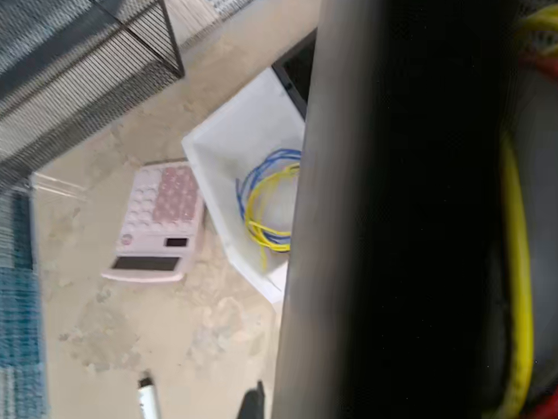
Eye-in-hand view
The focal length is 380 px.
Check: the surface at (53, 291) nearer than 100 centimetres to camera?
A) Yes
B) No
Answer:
A
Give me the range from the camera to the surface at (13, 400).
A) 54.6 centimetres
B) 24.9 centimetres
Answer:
A
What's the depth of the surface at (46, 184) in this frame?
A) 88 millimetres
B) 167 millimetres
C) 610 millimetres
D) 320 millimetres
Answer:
C
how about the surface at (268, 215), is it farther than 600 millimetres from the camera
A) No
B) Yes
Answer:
A
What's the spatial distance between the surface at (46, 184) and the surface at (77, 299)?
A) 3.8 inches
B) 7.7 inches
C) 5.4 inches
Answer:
B
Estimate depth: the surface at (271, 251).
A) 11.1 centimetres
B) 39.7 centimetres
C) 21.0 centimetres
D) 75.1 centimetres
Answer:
B
